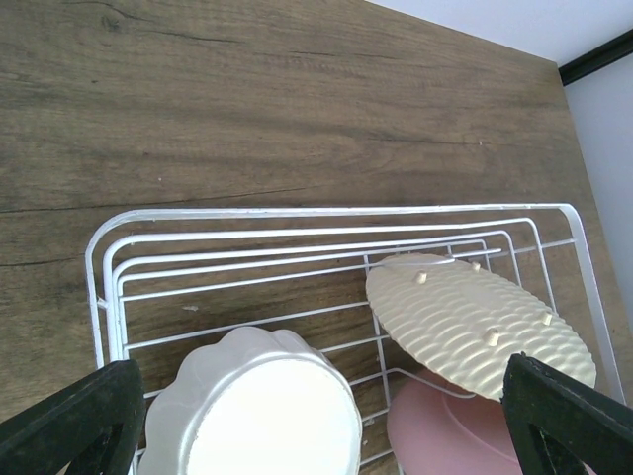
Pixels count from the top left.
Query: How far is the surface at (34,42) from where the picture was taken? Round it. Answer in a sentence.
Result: Along the camera's viewing axis, the surface at (34,42) is 25 centimetres out.
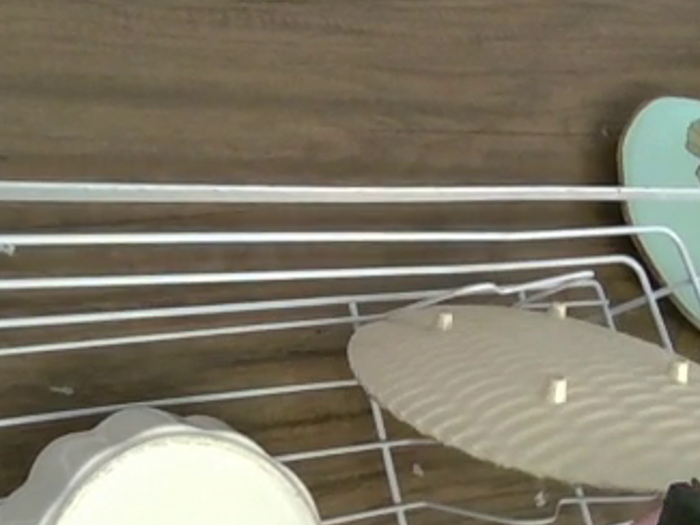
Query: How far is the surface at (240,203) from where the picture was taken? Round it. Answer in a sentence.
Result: Along the camera's viewing axis, the surface at (240,203) is 44 centimetres out.
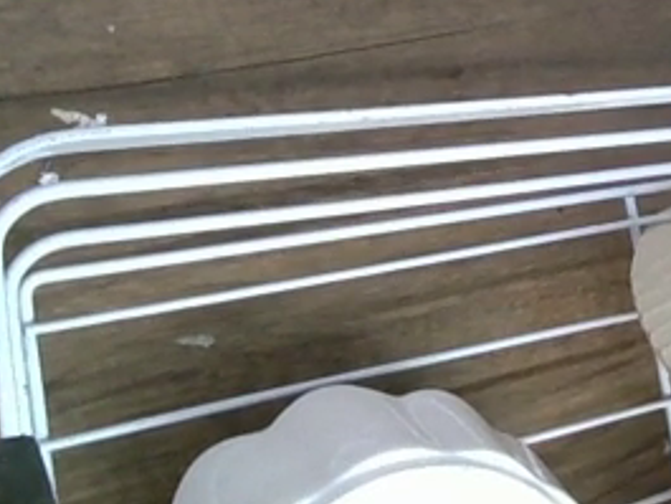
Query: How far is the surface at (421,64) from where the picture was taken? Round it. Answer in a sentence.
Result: Along the camera's viewing axis, the surface at (421,64) is 34 centimetres out.
